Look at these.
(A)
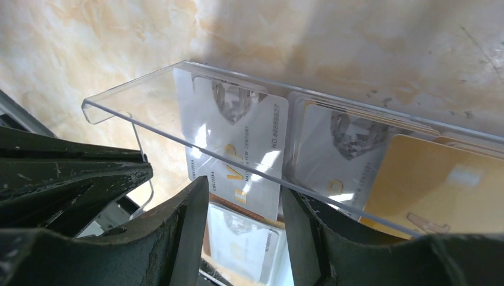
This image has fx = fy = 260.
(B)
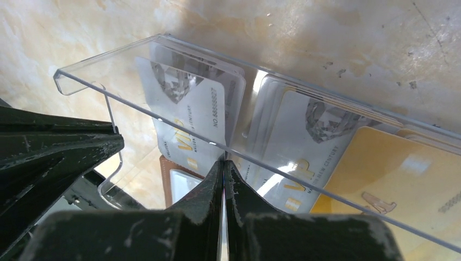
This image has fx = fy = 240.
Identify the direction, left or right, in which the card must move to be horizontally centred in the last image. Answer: left
